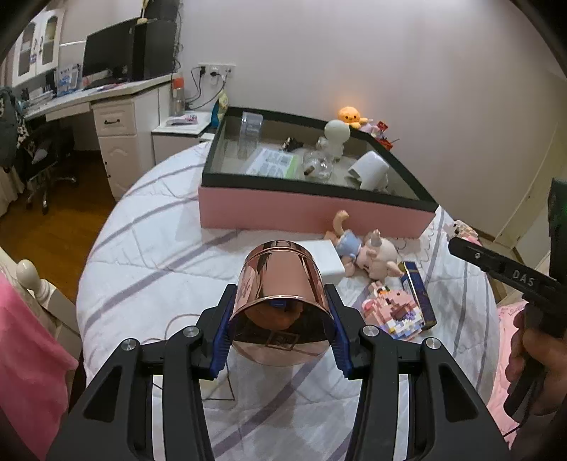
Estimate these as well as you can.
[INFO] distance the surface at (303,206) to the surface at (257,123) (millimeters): 174
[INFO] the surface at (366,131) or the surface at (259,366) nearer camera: surface at (259,366)
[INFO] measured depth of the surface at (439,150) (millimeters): 1308
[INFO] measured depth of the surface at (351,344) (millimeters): 68
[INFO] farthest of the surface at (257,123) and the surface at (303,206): surface at (257,123)
